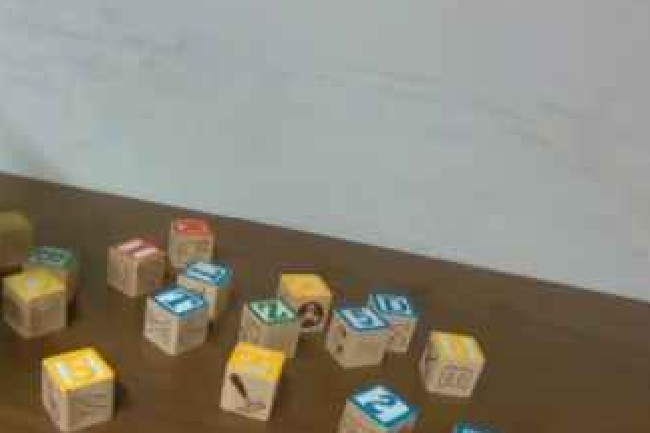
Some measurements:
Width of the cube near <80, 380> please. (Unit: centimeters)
4.3 cm.

